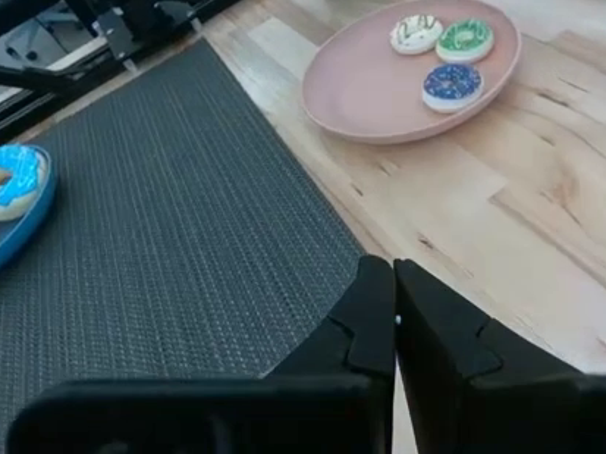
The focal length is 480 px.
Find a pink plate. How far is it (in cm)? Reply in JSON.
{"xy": [363, 83], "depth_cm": 44.7}
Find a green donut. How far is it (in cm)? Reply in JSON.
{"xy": [467, 34], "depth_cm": 41.8}
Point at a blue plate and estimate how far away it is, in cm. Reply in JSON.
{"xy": [13, 232], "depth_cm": 43.5}
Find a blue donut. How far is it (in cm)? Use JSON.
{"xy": [13, 159], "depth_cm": 48.7}
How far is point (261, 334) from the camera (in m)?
0.312
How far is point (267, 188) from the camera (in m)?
0.403
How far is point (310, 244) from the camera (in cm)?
34.9
